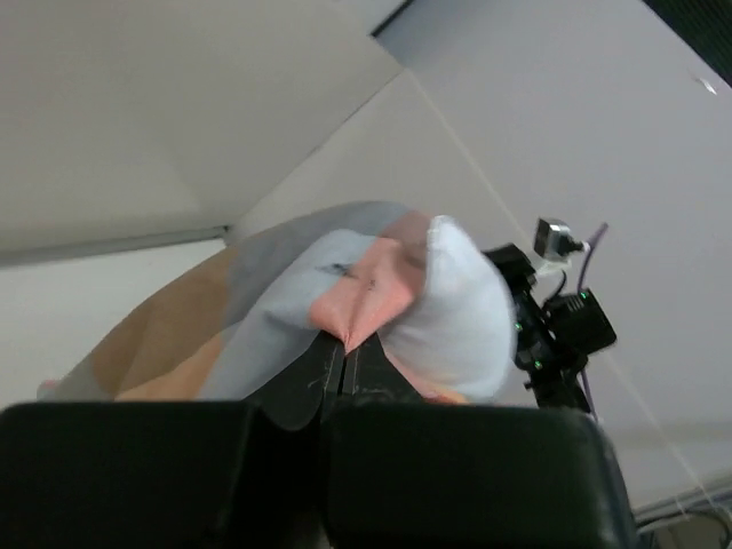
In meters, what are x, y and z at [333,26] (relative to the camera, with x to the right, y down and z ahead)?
(-0.045, -0.348, 0.617)

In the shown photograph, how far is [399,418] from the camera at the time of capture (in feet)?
0.110

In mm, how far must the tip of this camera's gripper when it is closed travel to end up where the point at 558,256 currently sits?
422

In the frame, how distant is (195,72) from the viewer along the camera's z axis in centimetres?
52.5

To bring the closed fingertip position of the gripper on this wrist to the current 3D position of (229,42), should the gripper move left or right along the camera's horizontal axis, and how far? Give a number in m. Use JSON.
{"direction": "left", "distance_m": 0.152}

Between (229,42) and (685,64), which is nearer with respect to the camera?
(229,42)

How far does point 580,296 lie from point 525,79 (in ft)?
1.661

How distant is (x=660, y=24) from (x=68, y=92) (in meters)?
0.868

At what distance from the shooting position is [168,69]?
1.617 feet

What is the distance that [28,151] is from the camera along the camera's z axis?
1.561 feet

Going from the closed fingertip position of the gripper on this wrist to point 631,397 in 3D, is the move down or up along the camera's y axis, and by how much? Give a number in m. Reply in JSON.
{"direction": "down", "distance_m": 0.214}

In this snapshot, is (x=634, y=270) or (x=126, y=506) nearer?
(x=126, y=506)

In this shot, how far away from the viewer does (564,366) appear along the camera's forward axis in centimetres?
53.4

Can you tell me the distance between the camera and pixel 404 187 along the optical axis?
37.87 inches

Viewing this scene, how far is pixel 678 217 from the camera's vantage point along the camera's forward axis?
0.779 meters

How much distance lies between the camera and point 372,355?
0.106 m

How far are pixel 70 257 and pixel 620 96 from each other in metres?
0.960

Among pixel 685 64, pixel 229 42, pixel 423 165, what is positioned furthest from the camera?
pixel 423 165

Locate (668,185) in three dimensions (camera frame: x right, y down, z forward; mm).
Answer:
(527, -162, 775)

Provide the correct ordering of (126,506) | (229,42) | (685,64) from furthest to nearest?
(685,64) → (229,42) → (126,506)

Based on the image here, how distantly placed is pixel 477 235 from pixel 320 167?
0.382 m

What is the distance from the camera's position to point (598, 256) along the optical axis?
2.771ft

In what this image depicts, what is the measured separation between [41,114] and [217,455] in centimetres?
54.5

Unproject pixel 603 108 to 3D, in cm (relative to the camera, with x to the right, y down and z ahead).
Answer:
(42.2, -30.3, 79.1)

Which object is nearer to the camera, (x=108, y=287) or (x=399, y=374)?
(x=399, y=374)

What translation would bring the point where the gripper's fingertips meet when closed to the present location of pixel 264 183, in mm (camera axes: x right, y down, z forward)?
(-219, -228, 848)

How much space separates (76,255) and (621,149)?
0.947 m
